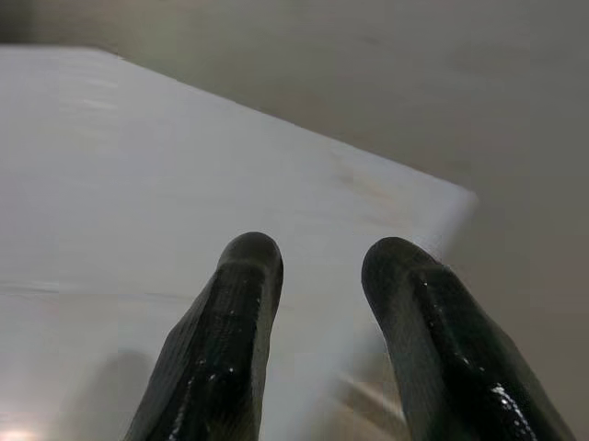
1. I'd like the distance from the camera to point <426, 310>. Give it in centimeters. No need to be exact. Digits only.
7
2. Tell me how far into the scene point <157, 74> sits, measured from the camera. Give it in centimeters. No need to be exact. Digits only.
73
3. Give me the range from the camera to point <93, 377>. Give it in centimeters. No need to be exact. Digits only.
14
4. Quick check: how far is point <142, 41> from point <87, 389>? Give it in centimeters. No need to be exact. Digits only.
97
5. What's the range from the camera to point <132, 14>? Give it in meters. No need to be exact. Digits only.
0.90
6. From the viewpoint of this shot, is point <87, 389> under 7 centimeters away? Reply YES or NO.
NO
